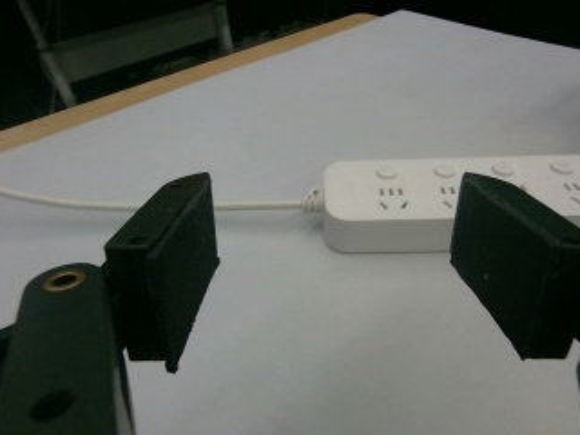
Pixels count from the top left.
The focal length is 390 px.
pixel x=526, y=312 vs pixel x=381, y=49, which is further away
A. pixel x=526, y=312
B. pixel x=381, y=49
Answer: B
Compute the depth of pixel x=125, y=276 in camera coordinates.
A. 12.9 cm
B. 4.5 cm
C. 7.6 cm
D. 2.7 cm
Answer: C
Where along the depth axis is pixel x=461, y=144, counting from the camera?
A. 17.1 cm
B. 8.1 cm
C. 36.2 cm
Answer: C
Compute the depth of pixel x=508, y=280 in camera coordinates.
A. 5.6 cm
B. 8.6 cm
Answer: B
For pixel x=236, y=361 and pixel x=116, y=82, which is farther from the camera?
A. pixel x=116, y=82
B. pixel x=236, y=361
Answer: A
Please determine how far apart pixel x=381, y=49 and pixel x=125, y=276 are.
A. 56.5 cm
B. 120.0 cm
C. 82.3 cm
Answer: A
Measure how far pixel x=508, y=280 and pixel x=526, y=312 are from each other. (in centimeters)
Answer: 0.9 cm
